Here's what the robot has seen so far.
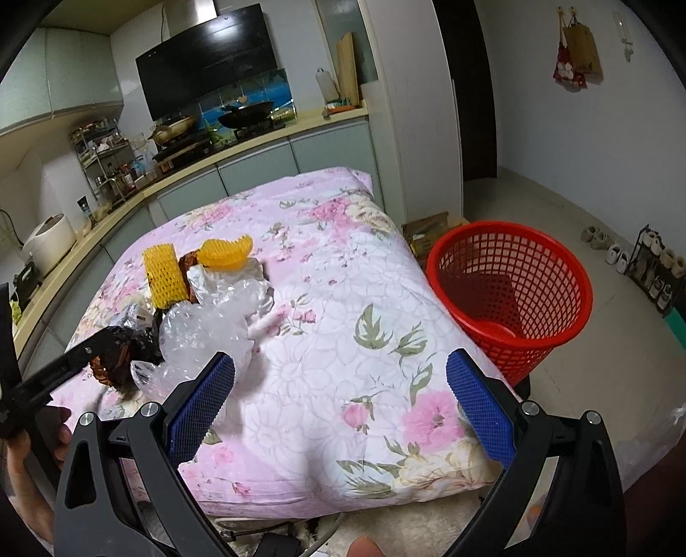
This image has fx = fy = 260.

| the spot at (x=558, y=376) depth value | 66.5 cm |
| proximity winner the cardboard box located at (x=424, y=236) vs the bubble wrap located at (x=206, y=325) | The bubble wrap |
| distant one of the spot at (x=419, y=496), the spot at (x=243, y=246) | The spot at (x=243, y=246) |
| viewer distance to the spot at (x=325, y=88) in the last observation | 130.7 cm |
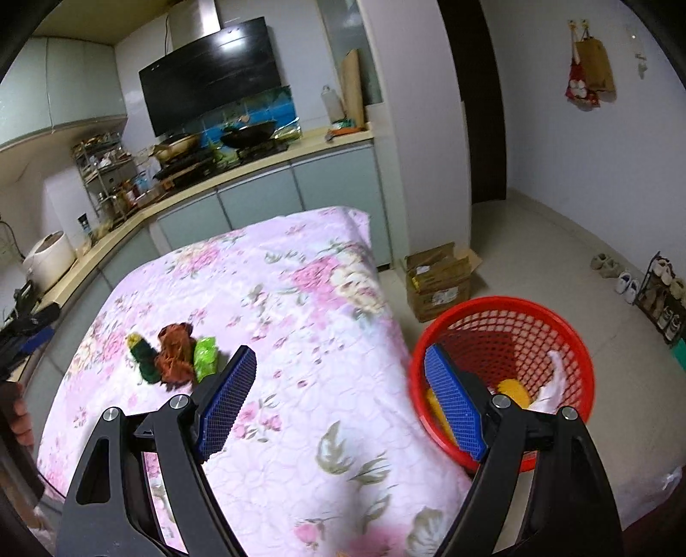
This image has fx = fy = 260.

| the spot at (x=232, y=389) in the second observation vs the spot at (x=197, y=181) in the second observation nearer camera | The spot at (x=232, y=389) in the second observation |
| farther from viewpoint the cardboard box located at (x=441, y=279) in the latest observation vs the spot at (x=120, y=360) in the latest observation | The cardboard box located at (x=441, y=279) in the latest observation |
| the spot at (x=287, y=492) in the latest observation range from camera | 14.9 cm |
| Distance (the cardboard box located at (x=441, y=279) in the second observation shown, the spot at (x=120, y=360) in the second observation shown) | 106.7 cm |
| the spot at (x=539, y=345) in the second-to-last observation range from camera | 17.4 cm |
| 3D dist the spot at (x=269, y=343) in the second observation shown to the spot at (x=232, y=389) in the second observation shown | 20.5 cm |
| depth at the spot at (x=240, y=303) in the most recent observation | 36.1 cm |
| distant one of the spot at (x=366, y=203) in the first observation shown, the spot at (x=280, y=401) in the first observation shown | The spot at (x=366, y=203) in the first observation shown |
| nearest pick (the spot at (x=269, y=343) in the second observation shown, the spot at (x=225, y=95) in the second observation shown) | The spot at (x=269, y=343) in the second observation shown |
